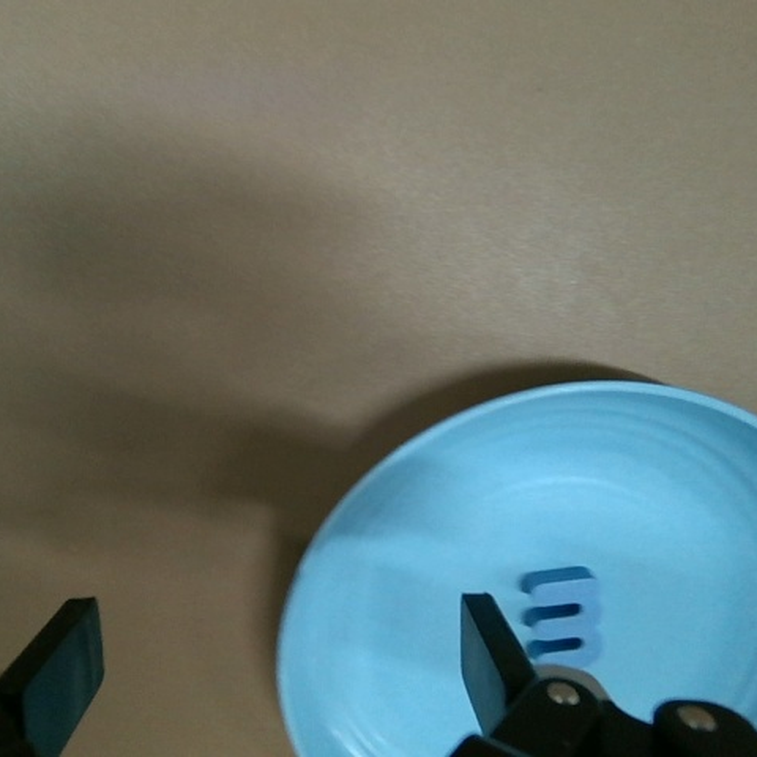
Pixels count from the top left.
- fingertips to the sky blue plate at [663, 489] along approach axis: 4.4 cm.
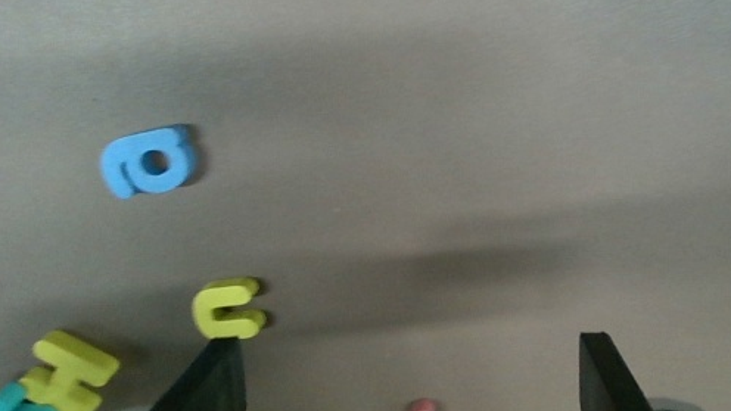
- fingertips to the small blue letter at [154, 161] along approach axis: 5.9 cm.
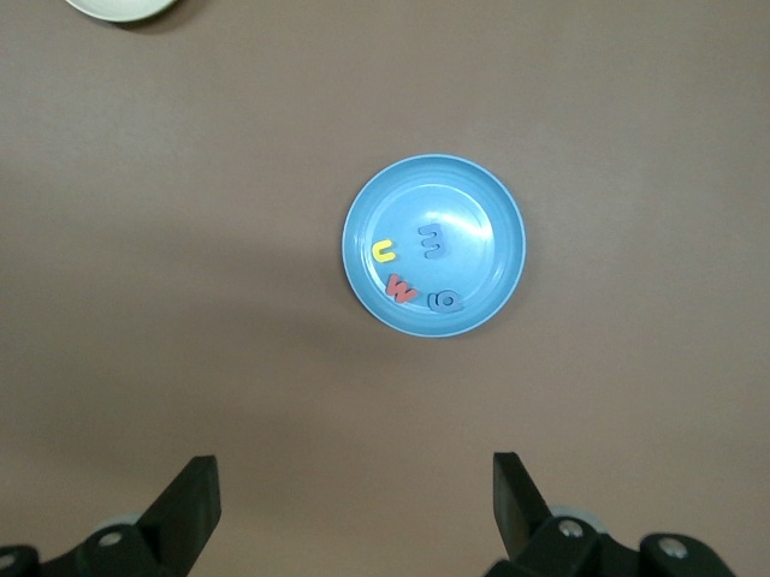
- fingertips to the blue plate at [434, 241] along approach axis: 36.3 cm.
